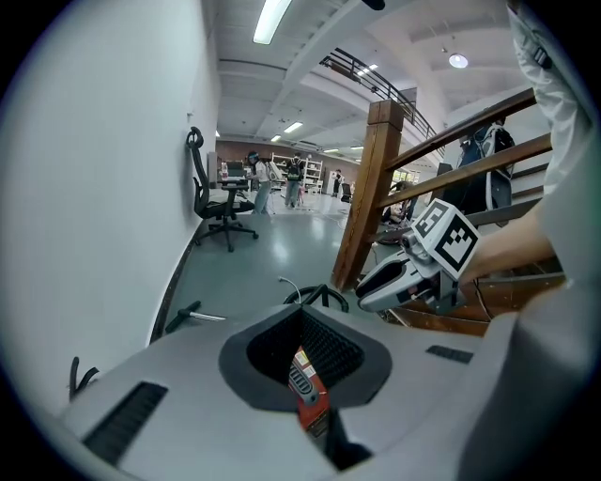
The depth of point (337, 236) is 2.09 m.
Ranking point (241, 258) and point (336, 124) by depth, the farther comes out as point (336, 124).
The range offset of point (283, 148) beyond point (374, 185) is 4.56 m.
Measured from the camera, point (281, 222) is 2.33 m away.
The distance separating point (337, 236) and point (374, 185) is roughly 1.42 m.
The straight-line distance between point (336, 124) and point (241, 258) is 4.59 m.
The range from the camera to point (288, 258) is 1.39 m.
